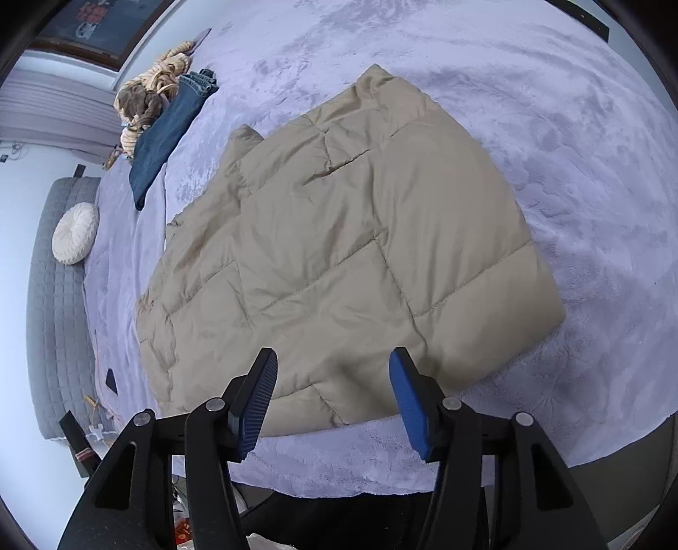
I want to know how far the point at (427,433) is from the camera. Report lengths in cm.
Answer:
About 6.5 cm.
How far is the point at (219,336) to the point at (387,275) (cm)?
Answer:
I'd say 16.7 cm.
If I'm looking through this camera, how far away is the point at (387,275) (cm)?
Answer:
The camera is 16.9 cm from the point at (387,275).
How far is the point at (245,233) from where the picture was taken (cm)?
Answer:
It's about 22.4 cm away.
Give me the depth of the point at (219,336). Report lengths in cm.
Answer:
About 23.2 cm from the camera.
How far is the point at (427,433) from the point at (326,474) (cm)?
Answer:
Around 20.2 cm, point to point.
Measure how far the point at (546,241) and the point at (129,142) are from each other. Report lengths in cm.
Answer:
Close to 109.6 cm.
